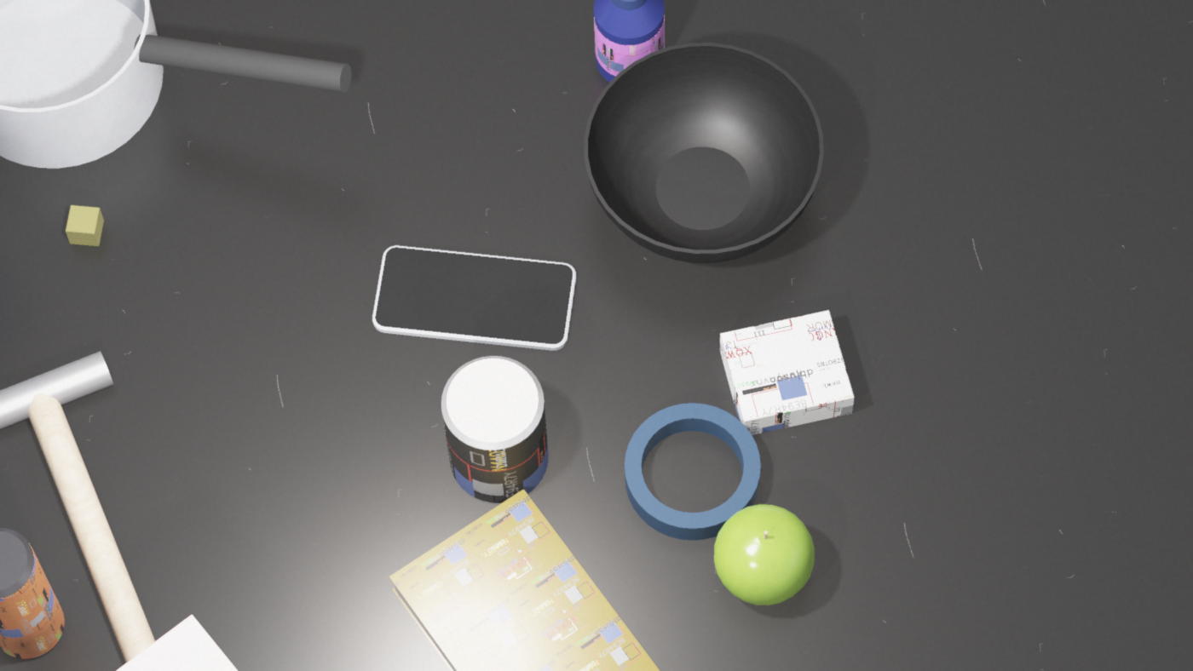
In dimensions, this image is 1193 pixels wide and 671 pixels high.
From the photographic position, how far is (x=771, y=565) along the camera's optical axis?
7.612ft

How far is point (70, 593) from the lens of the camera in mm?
2388

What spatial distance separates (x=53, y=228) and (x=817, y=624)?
671 millimetres

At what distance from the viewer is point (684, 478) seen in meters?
2.42

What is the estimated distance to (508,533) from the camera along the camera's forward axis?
2.37 m

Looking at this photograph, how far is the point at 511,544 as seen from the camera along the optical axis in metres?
2.37

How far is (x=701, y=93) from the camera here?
8.288 ft

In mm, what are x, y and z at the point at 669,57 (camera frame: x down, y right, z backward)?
(-215, 56, -2499)

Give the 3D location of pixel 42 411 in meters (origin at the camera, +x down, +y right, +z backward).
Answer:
(0.057, -0.415, -2.423)

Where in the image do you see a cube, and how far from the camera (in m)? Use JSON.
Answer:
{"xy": [84, 226], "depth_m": 2.492}

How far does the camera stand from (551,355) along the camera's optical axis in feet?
8.08

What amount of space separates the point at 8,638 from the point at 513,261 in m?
0.48

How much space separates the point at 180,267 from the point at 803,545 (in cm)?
54.0

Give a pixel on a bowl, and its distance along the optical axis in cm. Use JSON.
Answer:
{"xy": [703, 151], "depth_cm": 253.0}

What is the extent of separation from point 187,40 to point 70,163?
0.15 meters

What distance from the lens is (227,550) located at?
240.0 cm
